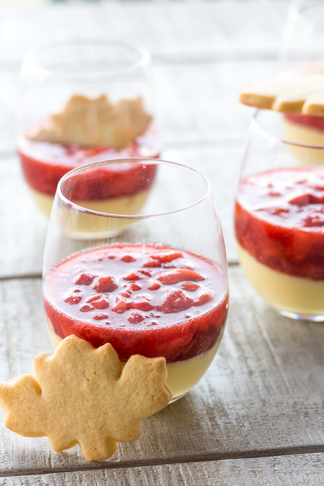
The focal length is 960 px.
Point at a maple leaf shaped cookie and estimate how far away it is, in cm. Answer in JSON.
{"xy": [96, 123], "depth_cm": 63.1}
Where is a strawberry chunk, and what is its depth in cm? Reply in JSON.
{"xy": [179, 276], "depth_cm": 45.8}
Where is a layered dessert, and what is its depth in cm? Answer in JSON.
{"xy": [141, 306], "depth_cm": 44.1}
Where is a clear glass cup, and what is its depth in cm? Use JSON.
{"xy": [138, 264], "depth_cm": 47.0}
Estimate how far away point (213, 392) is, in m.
0.494
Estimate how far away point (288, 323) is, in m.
0.554
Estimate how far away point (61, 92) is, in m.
0.639
